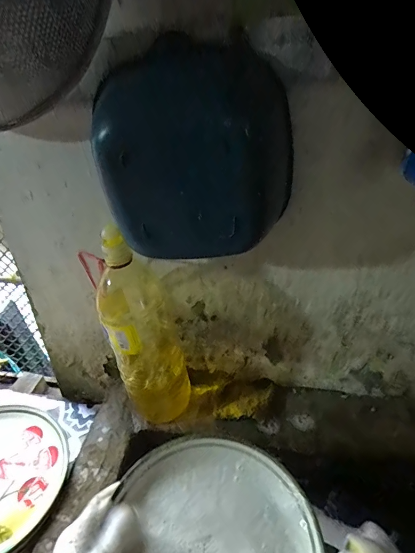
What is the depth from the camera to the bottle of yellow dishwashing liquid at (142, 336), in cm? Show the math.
Edges: (104, 226), (172, 421)
Actual span across the line of sight ≈ 27.5 cm
Span in pixels = sqrt((172 - 104)^2 + (421 - 226)^2) = 207 px
Focal length ≈ 380 px
Distance = focal length * actual span / span in pixels = 380 * 27.5 / 207 = 50.5 cm
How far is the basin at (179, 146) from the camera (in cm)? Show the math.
Edges: (180, 33), (180, 259)
Actual span across the line of sight ≈ 22.1 cm
Span in pixels = 259 - 33 = 226 px
Distance = focal length * actual span / span in pixels = 380 * 22.1 / 226 = 37.2 cm
